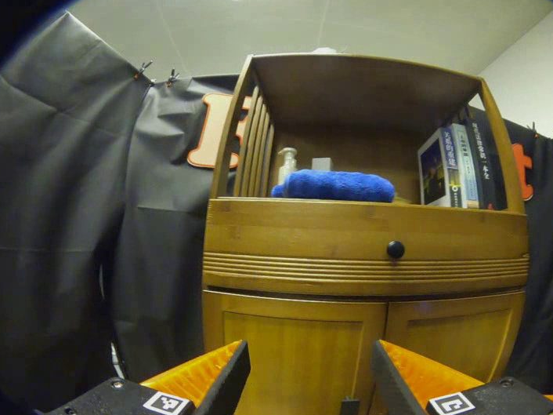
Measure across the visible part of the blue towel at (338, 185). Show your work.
Physical size ≈ 16.8 cm
Edge pixels: (285, 183), (393, 188)
Apparent size = √((393 − 285)² + (188 − 183)²) = 108 px
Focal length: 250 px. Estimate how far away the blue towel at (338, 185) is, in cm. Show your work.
Distance from the camera = focal length × physical size ÷ apparent size = 250 × 16.8 ÷ 108 = 38.9 cm
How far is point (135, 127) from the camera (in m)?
0.587
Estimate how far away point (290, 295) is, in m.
0.332
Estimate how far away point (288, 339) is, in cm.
33.5
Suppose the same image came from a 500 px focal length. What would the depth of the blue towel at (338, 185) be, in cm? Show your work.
Distance from the camera = focal length × physical size ÷ apparent size = 500 × 16.8 ÷ 108 = 77.8 cm
